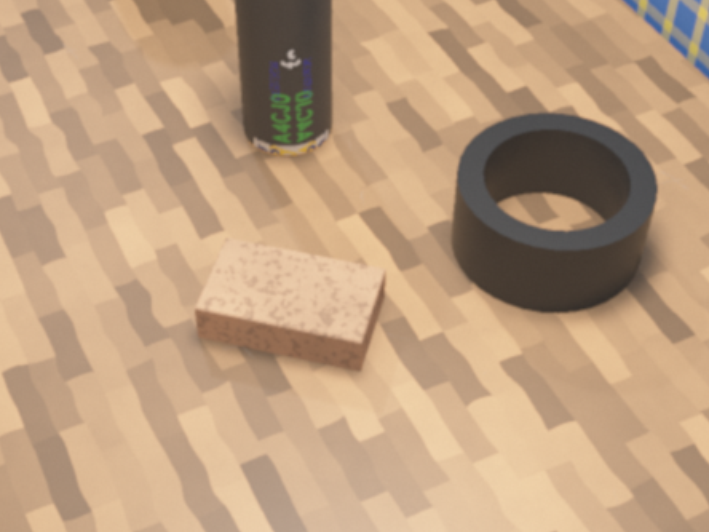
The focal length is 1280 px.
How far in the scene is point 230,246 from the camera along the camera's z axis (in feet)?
2.200

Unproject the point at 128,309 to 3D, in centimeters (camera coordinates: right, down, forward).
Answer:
(-11.9, 2.3, 67.2)

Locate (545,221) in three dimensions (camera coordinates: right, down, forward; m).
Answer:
(0.106, -0.025, 0.719)

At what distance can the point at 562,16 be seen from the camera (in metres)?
0.846

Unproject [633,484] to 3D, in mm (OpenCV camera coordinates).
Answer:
(130, 102, 603)

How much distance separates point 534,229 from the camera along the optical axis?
0.648 metres

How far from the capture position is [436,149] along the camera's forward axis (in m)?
0.759

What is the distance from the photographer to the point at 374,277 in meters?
0.657

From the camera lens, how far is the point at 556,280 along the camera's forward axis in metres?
0.655

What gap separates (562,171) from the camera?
0.720 meters

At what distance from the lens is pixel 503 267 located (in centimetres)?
66.0

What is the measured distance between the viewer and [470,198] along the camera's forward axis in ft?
2.172
